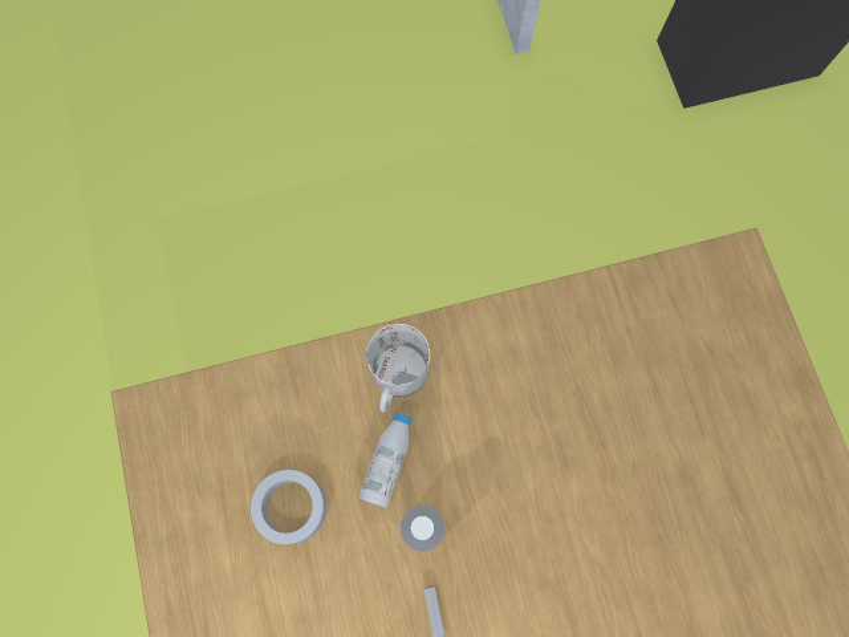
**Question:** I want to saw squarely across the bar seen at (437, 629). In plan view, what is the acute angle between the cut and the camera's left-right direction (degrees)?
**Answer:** 12°

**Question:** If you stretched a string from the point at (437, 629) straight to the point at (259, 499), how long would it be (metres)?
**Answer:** 0.32 meters

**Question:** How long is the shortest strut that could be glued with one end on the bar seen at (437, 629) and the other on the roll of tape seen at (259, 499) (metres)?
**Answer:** 0.18 meters

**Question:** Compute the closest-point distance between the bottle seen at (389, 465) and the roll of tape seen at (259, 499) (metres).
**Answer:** 0.05 meters

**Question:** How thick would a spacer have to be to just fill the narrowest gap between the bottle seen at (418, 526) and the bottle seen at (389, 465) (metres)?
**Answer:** 0.03 meters

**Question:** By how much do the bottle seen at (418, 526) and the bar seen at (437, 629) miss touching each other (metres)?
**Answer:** 0.05 meters

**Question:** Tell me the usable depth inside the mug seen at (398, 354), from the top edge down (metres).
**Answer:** 0.12 meters

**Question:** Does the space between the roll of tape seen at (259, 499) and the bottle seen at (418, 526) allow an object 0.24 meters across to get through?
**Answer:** Nope

